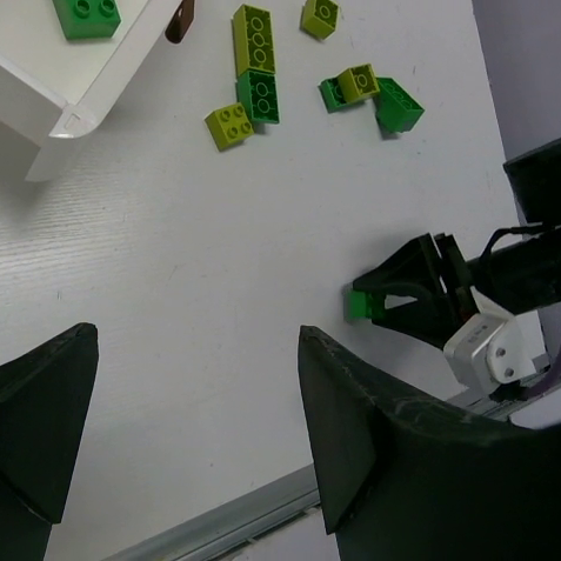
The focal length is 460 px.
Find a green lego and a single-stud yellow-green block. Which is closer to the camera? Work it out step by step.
Green lego: pixel (86, 17), depth ≈ 27.1 cm
Single-stud yellow-green block: pixel (229, 126), depth ≈ 41.6 cm
Comparison: 27.1 < 41.6
Closer to the camera: green lego
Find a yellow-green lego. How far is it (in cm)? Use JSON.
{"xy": [316, 28], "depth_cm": 48.9}
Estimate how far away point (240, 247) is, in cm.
43.1
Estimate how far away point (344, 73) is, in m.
0.485
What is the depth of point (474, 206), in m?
0.611
